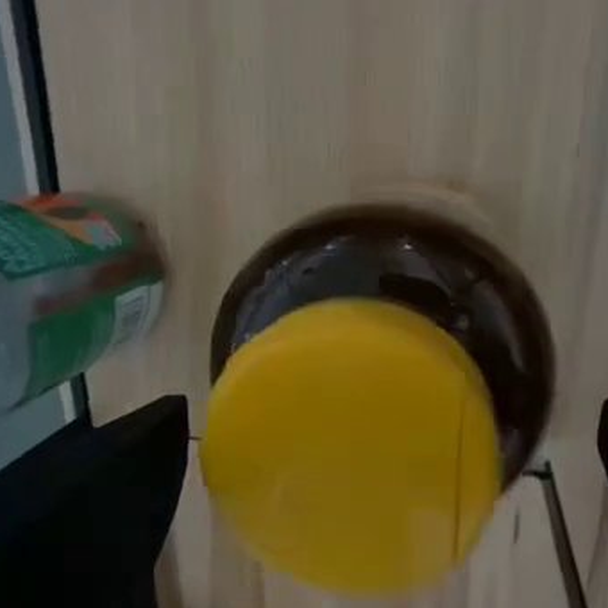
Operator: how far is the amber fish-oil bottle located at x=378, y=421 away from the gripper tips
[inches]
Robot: About 1.3 in from the amber fish-oil bottle located at x=378, y=421.
